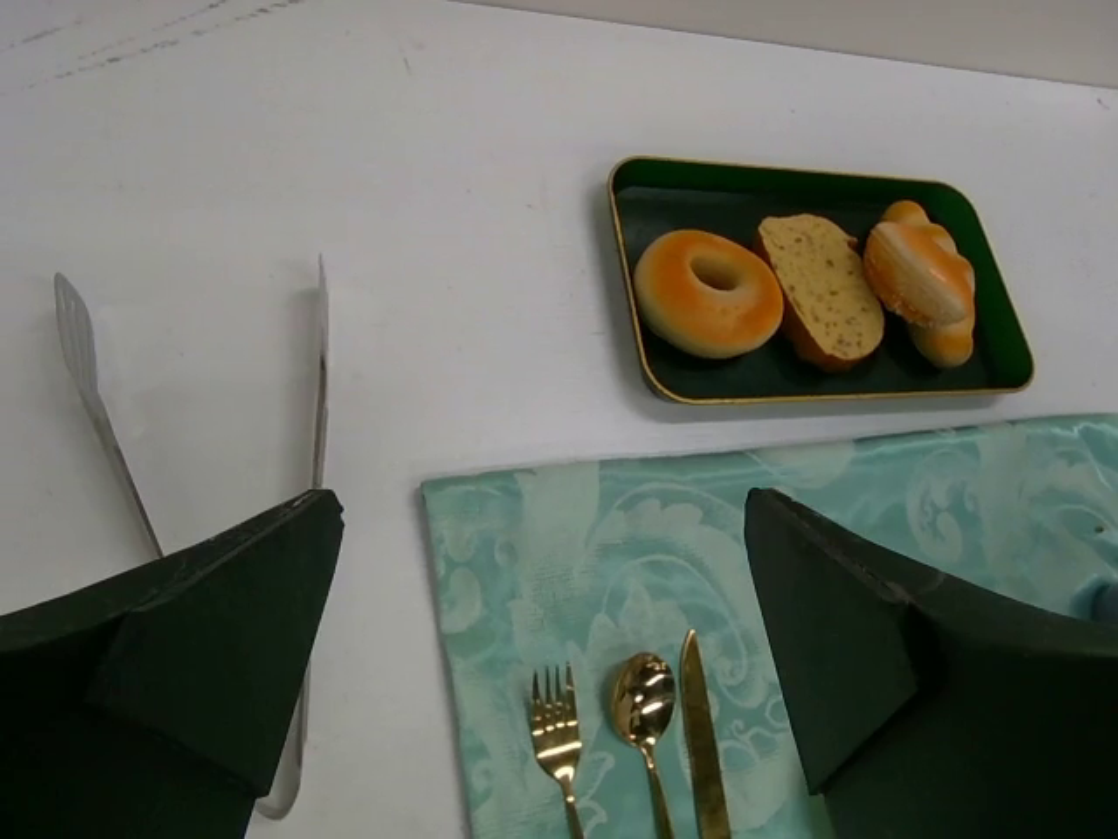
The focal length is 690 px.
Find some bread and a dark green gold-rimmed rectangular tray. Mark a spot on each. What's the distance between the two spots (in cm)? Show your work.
Bread: at (832, 313), depth ≈ 45.5 cm
Dark green gold-rimmed rectangular tray: at (657, 196), depth ≈ 48.8 cm
Offset in the image plane ≈ 14.3 cm
Depth offset = 48.8 − 45.5 = 3.3 cm
Distance = √(offset in the image plane² + depth offset²) = √(14.3² + 3.3²) = 14.7 cm
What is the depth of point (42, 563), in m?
0.31
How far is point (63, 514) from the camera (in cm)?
32.0
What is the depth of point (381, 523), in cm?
35.8
